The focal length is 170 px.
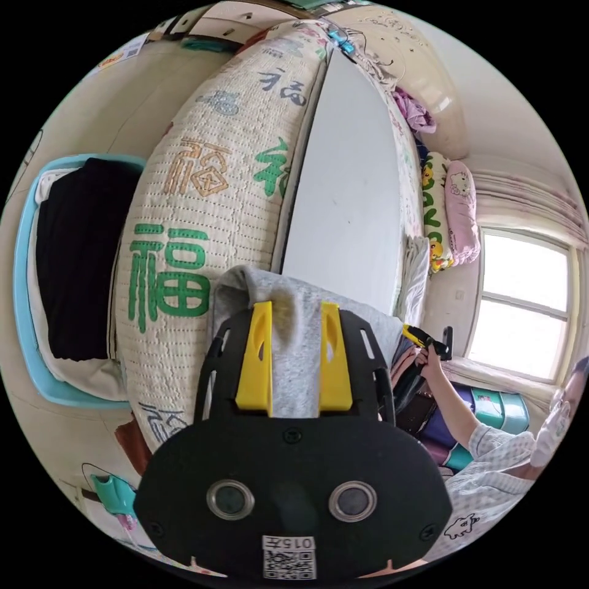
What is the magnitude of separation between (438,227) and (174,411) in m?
1.310

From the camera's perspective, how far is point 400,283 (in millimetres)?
513

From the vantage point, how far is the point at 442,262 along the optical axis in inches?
34.84

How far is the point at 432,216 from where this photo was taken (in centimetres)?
78.3

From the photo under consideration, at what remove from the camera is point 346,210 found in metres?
0.241

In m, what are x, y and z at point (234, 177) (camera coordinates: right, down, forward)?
(-0.062, -0.121, 0.137)

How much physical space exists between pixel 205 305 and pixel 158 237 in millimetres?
72

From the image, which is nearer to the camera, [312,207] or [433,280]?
[312,207]

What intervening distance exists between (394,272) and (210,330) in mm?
466

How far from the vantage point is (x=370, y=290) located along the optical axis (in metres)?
0.329

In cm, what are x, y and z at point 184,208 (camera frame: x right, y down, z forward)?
(-9.7, -8.0, 11.6)

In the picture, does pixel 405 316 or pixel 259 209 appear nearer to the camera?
pixel 259 209

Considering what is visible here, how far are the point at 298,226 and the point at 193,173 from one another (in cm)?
12.5

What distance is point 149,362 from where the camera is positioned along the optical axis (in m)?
0.112

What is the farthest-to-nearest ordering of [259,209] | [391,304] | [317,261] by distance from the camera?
[391,304] > [317,261] > [259,209]

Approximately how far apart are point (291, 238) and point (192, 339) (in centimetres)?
14.3

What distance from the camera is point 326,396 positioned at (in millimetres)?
63

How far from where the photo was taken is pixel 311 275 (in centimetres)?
21.1

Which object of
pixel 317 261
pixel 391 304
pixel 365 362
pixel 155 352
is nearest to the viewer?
pixel 365 362

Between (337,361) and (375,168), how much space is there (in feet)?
1.411

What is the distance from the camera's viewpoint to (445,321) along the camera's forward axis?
1150 mm

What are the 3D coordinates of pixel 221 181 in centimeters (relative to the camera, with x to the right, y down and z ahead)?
(-7.2, -11.3, 13.1)

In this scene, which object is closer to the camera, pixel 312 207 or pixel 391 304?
pixel 312 207
